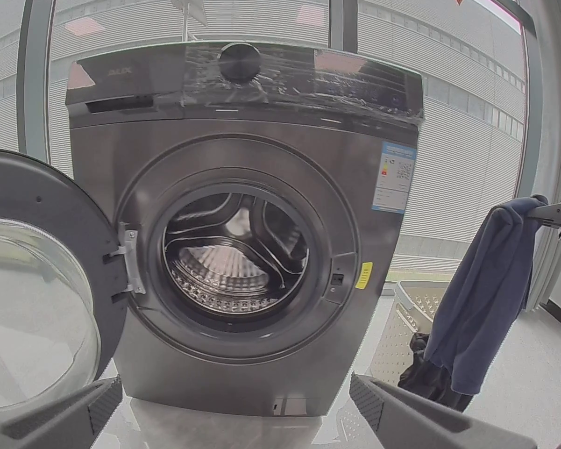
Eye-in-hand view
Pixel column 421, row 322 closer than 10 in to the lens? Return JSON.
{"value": false}
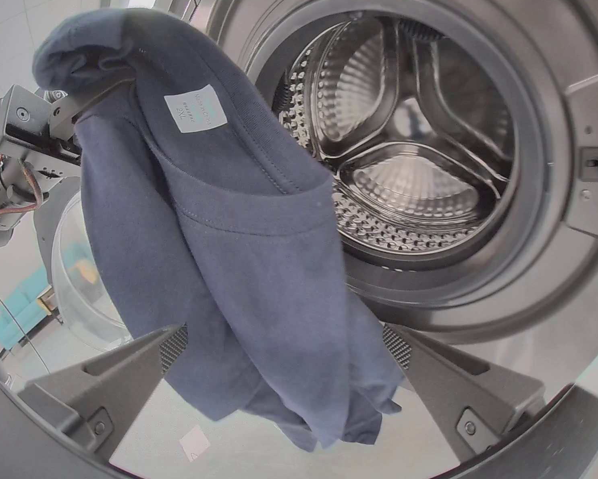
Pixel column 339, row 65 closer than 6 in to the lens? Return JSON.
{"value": false}
